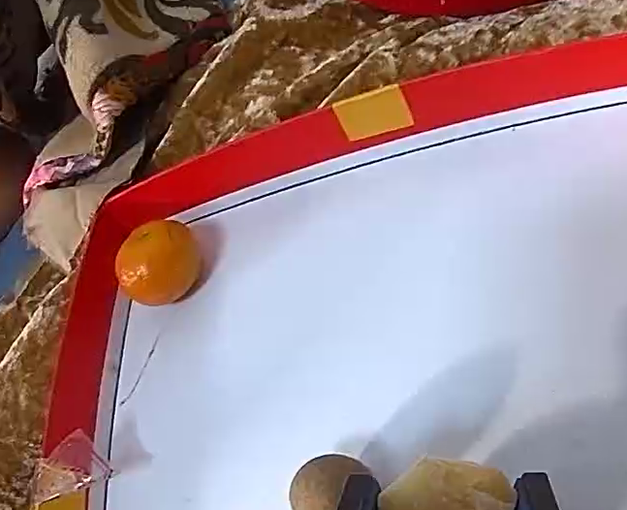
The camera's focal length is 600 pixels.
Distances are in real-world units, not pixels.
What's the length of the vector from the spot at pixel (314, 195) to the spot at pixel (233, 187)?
3.6 centimeters
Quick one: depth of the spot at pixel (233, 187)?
23.8 centimeters
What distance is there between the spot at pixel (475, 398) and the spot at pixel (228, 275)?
10.7 centimeters
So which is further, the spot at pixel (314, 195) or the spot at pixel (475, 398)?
the spot at pixel (314, 195)
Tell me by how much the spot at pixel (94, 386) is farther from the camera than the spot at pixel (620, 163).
4.5 centimeters
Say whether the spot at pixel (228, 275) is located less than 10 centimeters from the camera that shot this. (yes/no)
no
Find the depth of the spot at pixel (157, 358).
21.8 centimeters
